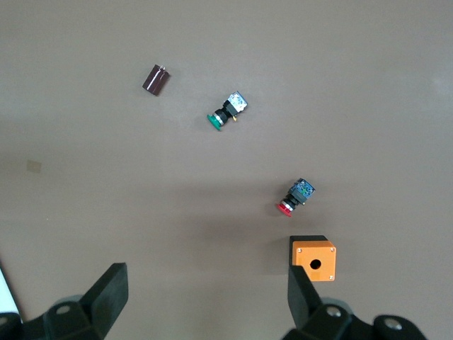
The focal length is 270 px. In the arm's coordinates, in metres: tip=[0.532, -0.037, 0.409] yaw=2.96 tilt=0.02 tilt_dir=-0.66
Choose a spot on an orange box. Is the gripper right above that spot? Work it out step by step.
Orange box: pixel (313, 258)
Spot straight below the gripper: (224, 178)
Offset right in the image ≈ 0.171 m
Offset up in the image ≈ -0.152 m
Image right, in the arm's axes = (cos(yaw), sin(yaw)) = (cos(2.96), sin(2.96)) = (-0.984, 0.181)
Image up, in the arm's axes = (-sin(yaw), cos(yaw)) = (-0.181, -0.984)
Move = offset right · image right + offset up · image up = 0.171 · (-0.984, 0.181) + (-0.152) · (-0.181, -0.984) = (-0.141, 0.181) m
Target = tip + move = (0.532, -0.037) + (-0.141, 0.181) = (0.391, 0.144) m
Length of the move = √((-0.141)² + 0.181²) = 0.229 m
Lined up (within 0.02 m)? 0.229 ≥ 0.02, so no
